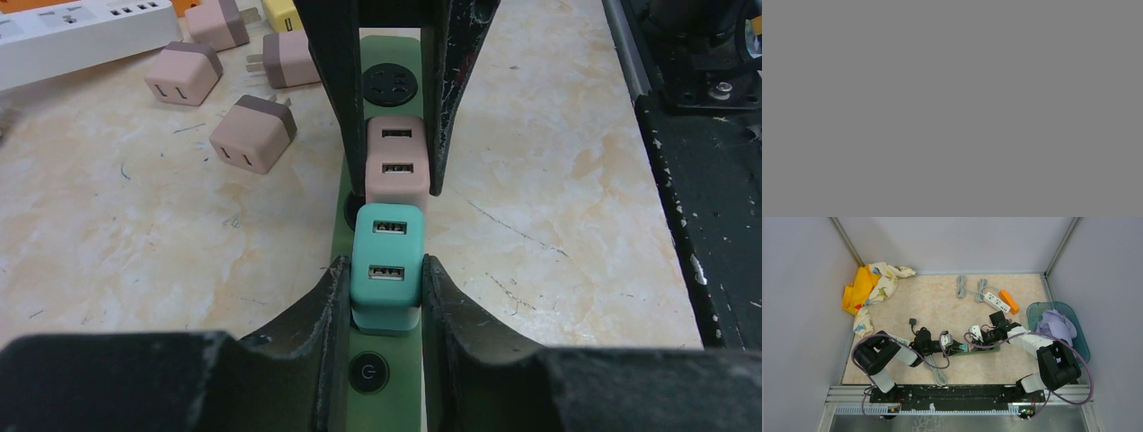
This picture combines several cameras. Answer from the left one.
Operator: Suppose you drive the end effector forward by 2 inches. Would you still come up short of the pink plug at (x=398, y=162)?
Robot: No.
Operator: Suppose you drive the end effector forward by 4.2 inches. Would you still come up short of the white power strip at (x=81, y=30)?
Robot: Yes.
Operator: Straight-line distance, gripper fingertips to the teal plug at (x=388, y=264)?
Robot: 0.5 inches.
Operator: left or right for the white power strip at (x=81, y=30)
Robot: Left.
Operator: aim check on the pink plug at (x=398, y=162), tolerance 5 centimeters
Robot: Yes.
